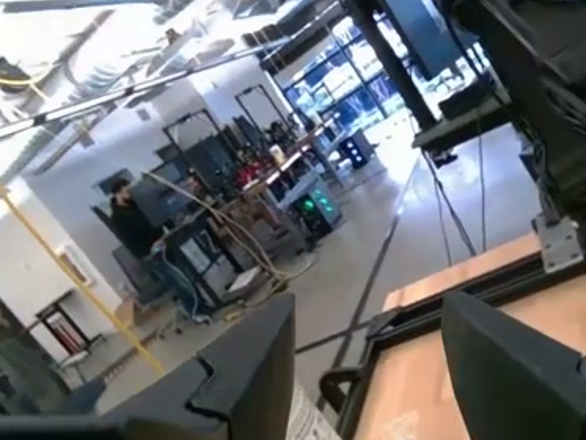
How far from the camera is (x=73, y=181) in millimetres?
5926

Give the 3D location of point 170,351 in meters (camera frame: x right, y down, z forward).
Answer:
(-1.133, 1.223, 4.802)

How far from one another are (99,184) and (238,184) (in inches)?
69.75

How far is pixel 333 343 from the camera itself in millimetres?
3010

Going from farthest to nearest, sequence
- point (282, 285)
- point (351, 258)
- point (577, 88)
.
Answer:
1. point (282, 285)
2. point (351, 258)
3. point (577, 88)

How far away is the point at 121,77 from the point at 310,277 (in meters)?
3.027

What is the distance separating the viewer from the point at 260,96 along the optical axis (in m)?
5.872

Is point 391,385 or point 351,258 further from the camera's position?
point 351,258

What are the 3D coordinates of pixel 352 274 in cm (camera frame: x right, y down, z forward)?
(45.2, 40.5, 379.3)

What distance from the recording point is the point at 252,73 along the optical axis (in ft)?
19.246

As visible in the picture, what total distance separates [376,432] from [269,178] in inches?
184.78

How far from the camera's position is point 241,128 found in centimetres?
573.5

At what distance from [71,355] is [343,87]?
14.469ft

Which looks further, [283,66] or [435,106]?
[283,66]

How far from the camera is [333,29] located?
5649 mm

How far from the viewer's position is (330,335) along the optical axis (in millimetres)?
3135

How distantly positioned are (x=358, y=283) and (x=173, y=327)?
263.5 cm

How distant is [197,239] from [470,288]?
14.350 ft

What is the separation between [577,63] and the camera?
35.2cm

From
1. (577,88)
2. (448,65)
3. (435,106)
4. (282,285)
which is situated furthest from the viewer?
(282,285)

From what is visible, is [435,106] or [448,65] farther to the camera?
[435,106]

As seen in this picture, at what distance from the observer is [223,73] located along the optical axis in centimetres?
585.9

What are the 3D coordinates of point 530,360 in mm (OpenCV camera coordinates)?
(34, 20, 71)
